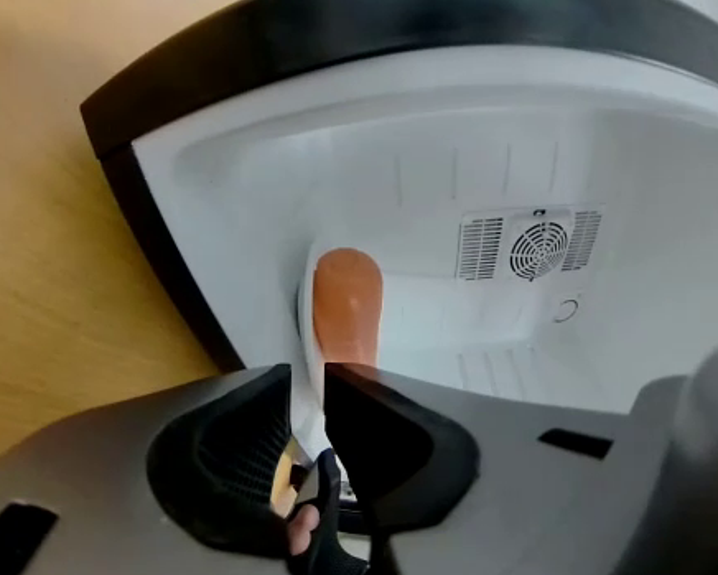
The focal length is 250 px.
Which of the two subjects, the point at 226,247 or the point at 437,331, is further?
the point at 437,331

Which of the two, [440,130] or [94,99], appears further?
[440,130]

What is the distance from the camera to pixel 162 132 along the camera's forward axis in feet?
0.15

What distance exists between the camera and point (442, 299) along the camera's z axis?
0.36m

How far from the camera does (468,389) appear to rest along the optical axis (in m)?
0.35

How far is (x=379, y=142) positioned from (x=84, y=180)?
0.24 metres

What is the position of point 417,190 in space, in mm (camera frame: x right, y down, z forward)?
(66, -102, 255)

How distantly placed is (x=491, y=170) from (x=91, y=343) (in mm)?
338

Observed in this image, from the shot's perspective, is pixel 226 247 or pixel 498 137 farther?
pixel 498 137

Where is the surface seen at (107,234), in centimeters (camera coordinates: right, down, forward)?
(-10.8, -1.9, 7.3)

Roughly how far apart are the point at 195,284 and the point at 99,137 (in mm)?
64

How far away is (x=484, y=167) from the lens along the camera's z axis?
0.24m

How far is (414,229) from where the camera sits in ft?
0.94

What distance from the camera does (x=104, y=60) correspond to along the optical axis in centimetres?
4.6

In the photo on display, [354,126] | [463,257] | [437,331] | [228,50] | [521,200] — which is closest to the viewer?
[228,50]

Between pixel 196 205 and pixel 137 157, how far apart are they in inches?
1.00

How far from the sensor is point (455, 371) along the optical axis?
0.38 m

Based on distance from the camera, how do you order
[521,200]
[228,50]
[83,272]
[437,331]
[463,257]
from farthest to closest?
[437,331] → [463,257] → [521,200] → [83,272] → [228,50]

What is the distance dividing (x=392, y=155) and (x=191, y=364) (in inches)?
9.81

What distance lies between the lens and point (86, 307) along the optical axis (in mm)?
66

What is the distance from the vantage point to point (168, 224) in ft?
0.21

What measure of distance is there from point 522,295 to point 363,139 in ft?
1.01

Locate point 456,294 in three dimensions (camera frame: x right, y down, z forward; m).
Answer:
(0.136, 0.011, 0.349)
